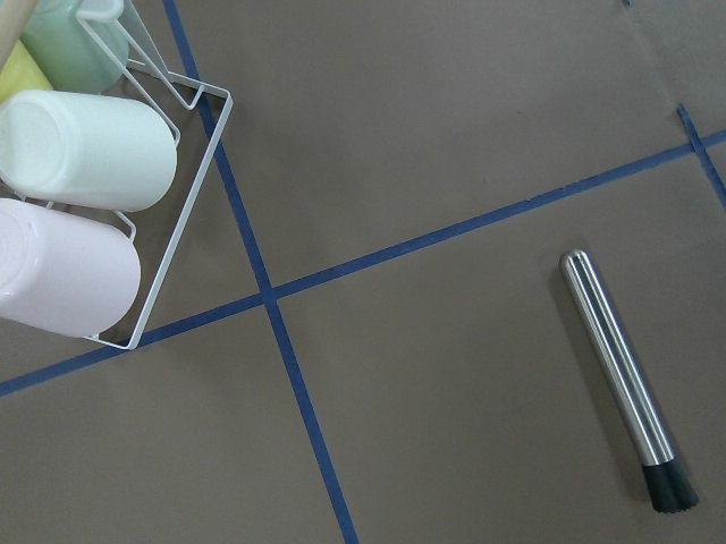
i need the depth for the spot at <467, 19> approx. 481 millimetres
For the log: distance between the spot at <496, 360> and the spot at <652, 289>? approx. 148 millimetres
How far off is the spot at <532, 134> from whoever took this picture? approx. 462 millimetres
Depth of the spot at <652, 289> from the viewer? approx. 441 millimetres
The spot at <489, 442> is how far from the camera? approx. 412 millimetres
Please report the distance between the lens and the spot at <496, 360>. approx. 424 millimetres
